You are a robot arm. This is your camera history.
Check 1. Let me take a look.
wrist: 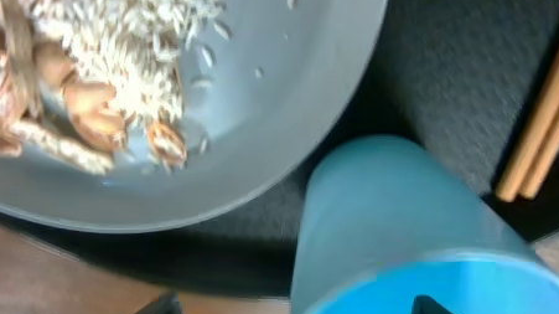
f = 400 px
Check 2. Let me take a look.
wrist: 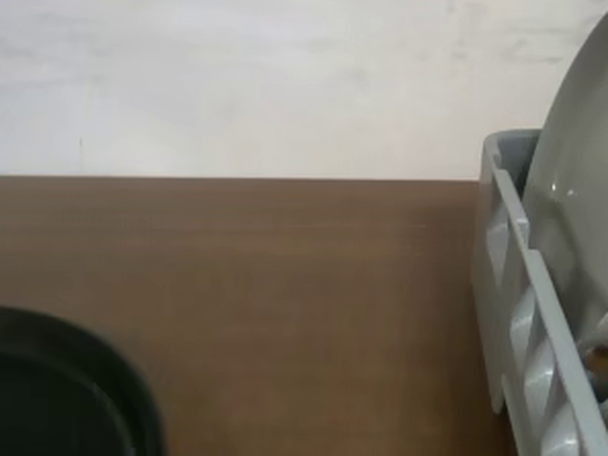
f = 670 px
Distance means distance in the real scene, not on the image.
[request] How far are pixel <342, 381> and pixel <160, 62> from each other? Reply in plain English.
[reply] Measured point to point, pixel <342, 381> and pixel <160, 62> are 36.7 centimeters apart.
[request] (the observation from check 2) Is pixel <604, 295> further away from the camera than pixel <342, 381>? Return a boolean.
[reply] false
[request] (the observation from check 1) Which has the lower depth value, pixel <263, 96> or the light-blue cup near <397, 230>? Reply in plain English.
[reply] Of pixel <263, 96> and the light-blue cup near <397, 230>, the shallower in depth is the light-blue cup near <397, 230>.
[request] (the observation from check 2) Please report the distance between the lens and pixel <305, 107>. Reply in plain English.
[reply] The distance between the lens and pixel <305, 107> is 61.0 centimeters.
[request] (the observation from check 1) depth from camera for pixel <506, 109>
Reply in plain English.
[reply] Measured from the camera, pixel <506, 109> is 15.7 centimeters away.
